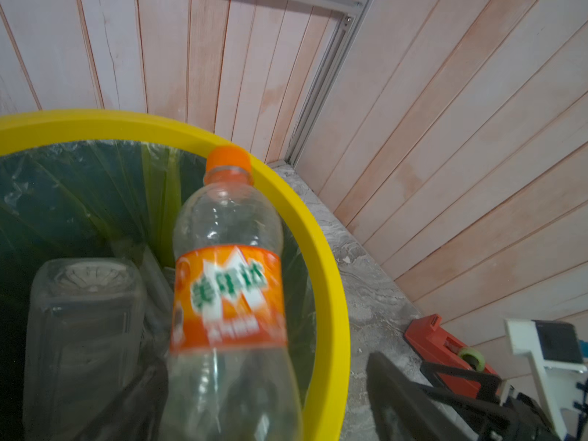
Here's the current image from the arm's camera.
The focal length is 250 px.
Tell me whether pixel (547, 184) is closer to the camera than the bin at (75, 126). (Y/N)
N
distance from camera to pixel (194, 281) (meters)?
0.12m
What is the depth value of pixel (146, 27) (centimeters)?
34cm
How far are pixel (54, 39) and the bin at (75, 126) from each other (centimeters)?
22cm
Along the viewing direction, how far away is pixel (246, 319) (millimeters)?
109mm
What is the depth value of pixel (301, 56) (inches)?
22in
